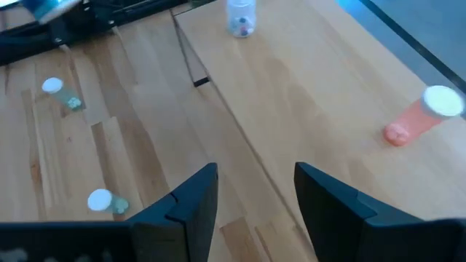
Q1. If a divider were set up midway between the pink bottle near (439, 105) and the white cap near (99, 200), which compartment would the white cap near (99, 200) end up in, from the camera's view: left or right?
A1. left

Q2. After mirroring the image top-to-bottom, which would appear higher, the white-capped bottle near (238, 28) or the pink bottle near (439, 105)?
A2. the pink bottle

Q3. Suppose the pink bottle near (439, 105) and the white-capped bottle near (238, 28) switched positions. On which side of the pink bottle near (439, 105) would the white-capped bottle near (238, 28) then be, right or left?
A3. right

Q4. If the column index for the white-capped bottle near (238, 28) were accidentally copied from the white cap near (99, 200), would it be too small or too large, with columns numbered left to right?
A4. too small

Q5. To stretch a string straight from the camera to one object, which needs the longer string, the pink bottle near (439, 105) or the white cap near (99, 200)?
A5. the white cap

